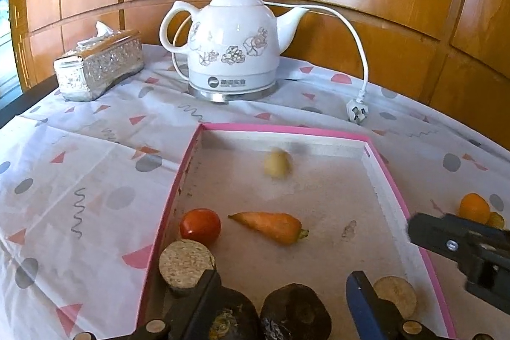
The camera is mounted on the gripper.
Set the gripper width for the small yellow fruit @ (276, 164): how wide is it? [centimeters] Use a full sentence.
Side to side, the width of the small yellow fruit @ (276, 164) is about 2.8 cm.
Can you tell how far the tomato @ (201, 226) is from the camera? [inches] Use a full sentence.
Along the camera's viewing axis, the tomato @ (201, 226) is 6.7 in out.
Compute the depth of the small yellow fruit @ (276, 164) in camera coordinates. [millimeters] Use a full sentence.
The distance from the camera to the small yellow fruit @ (276, 164) is 248 mm.
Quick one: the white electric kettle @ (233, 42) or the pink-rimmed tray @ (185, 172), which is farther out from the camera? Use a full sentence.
Comparing the white electric kettle @ (233, 42) and the pink-rimmed tray @ (185, 172), the more distant object is the white electric kettle.
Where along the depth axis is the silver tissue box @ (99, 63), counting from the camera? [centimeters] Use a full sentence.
Relative to the camera, the silver tissue box @ (99, 63) sits at a depth of 33.0 cm.
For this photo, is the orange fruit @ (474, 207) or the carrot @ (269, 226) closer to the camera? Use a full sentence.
Of the two, the orange fruit @ (474, 207) and the carrot @ (269, 226), the one nearest the camera is the carrot.
